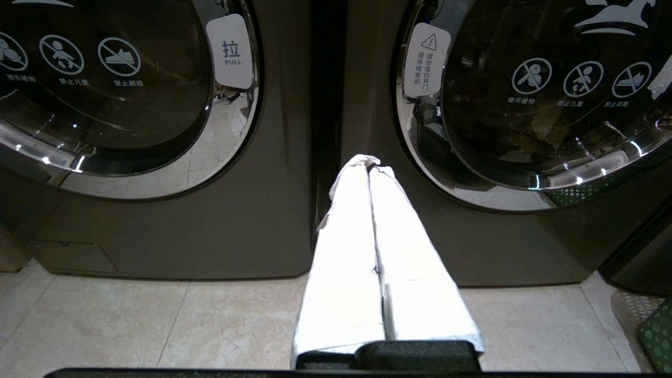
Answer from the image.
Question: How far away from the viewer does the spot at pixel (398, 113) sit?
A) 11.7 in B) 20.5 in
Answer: B) 20.5 in

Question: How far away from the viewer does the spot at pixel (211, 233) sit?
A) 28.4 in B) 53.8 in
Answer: A) 28.4 in

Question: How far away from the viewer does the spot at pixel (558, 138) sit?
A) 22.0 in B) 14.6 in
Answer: A) 22.0 in

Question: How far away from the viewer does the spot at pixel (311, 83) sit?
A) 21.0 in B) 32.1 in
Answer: A) 21.0 in

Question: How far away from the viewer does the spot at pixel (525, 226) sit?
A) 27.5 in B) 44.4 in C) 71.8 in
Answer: A) 27.5 in

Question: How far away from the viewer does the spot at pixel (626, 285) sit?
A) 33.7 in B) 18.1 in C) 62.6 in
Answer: A) 33.7 in

